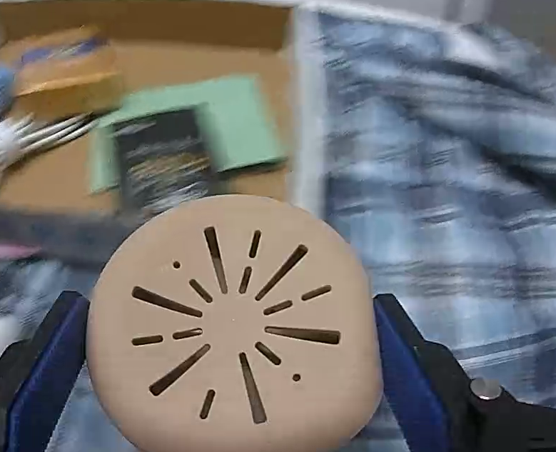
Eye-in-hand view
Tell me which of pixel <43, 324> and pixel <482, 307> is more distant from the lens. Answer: Pixel <482, 307>.
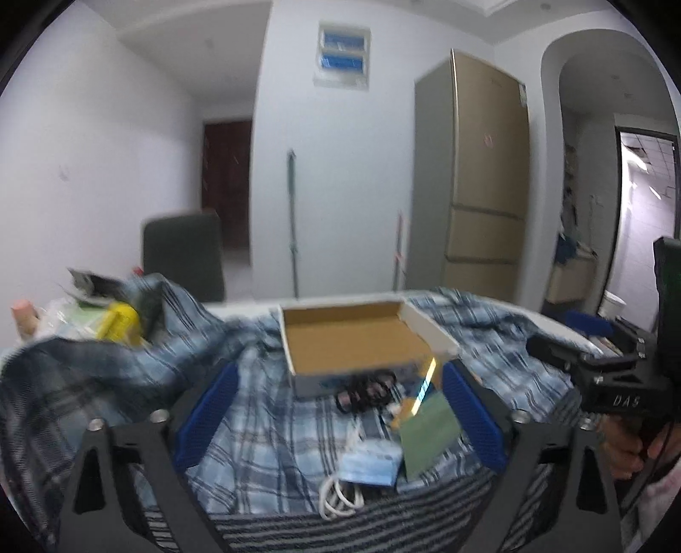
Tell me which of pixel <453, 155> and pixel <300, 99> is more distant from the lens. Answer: Pixel <300, 99>.
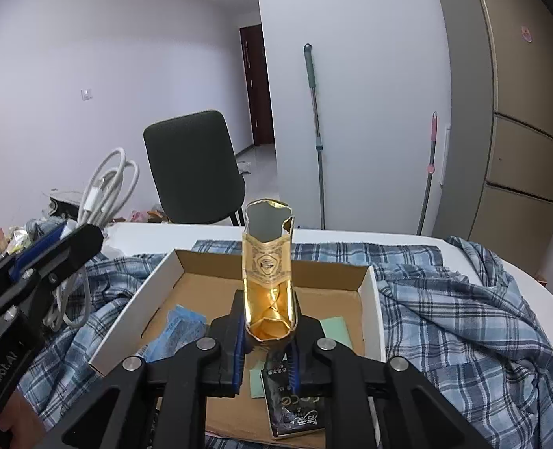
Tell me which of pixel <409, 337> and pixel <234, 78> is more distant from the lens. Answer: Pixel <234, 78>.
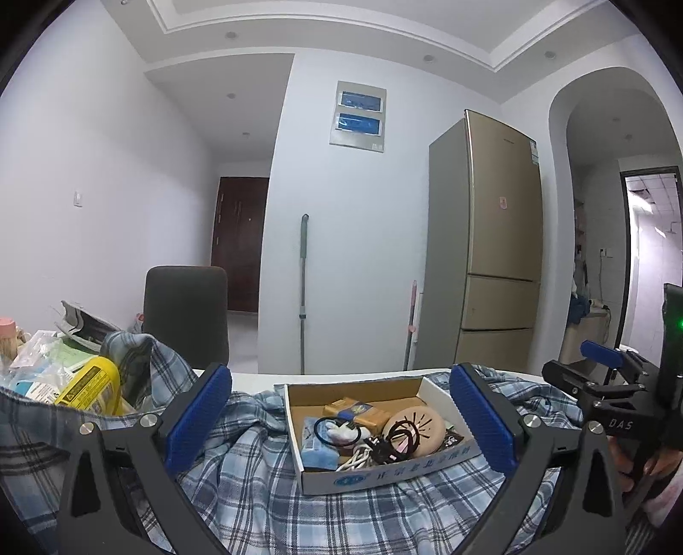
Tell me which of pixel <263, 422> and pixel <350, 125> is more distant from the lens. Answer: Pixel <350, 125>.
